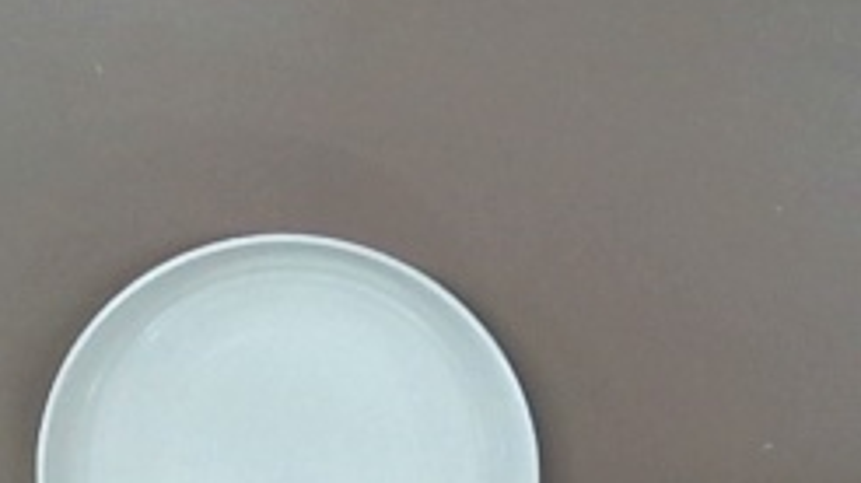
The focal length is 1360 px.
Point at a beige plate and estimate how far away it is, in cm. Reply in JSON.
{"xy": [288, 481], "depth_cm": 56.0}
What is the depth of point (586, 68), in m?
0.527
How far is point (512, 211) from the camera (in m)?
0.539
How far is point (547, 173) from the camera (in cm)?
53.6
